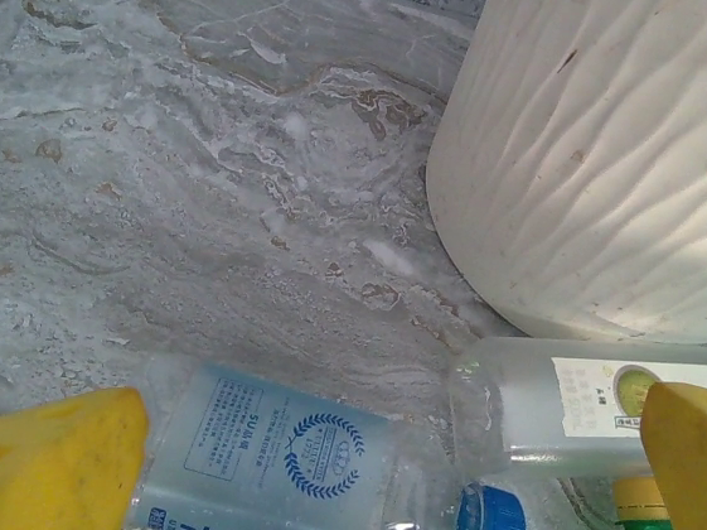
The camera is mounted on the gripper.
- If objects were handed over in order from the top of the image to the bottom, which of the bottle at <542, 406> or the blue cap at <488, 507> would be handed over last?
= the blue cap
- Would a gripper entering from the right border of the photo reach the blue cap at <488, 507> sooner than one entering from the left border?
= yes
